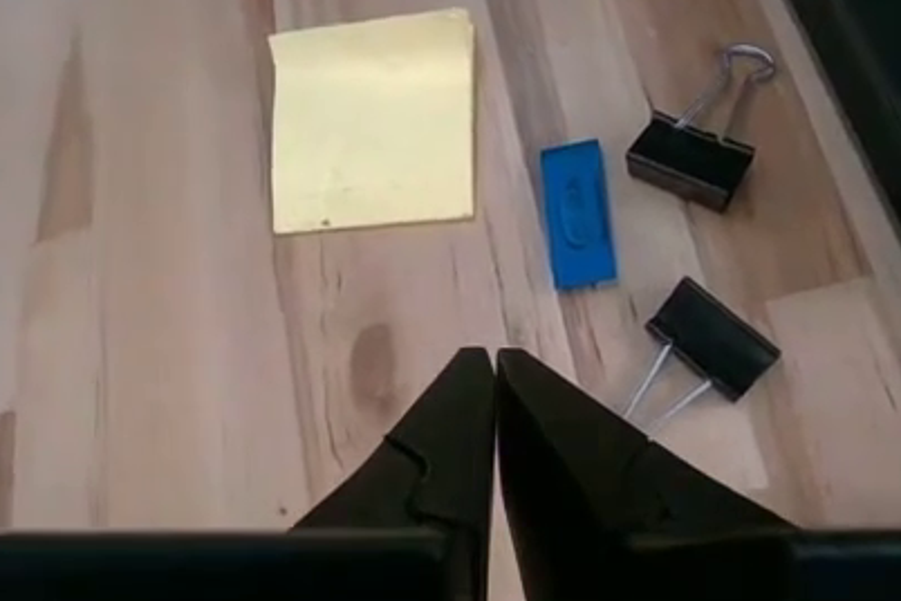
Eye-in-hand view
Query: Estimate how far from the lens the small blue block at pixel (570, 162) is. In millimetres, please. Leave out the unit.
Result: 235
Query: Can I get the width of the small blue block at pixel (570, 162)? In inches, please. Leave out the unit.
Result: 0.8
